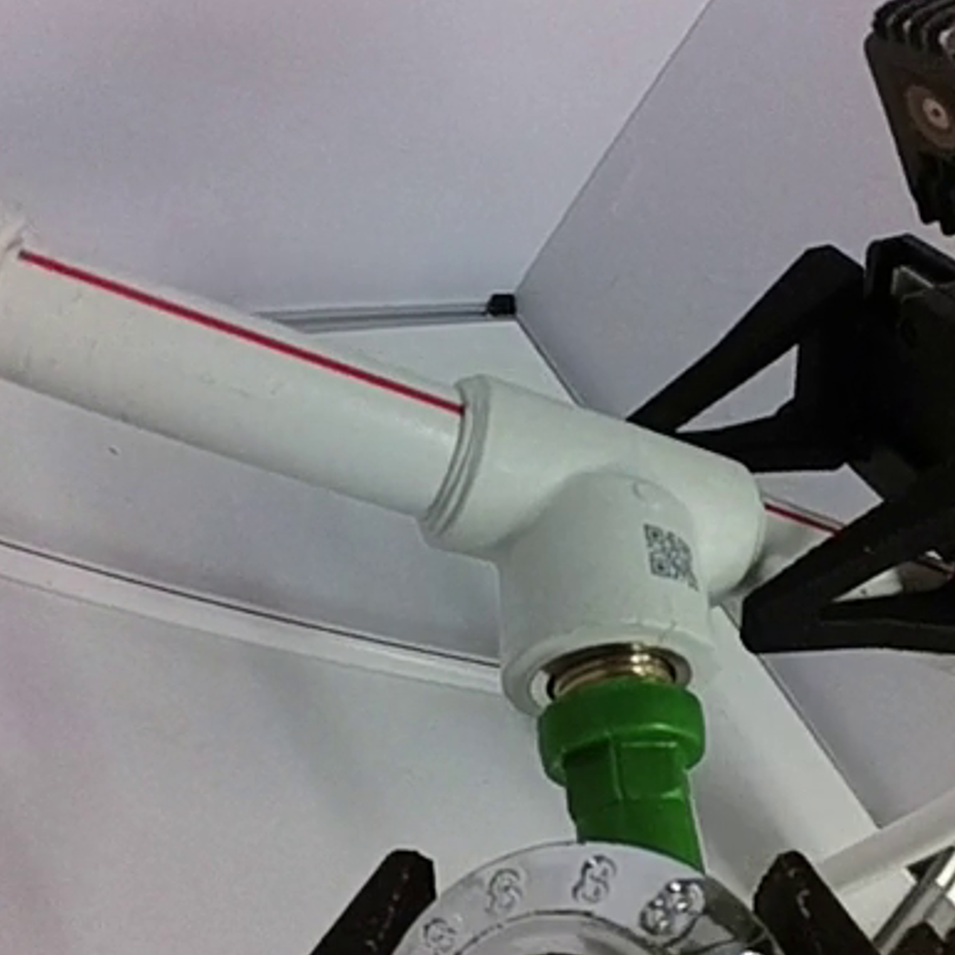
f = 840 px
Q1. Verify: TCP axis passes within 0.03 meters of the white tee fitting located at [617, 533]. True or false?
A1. True

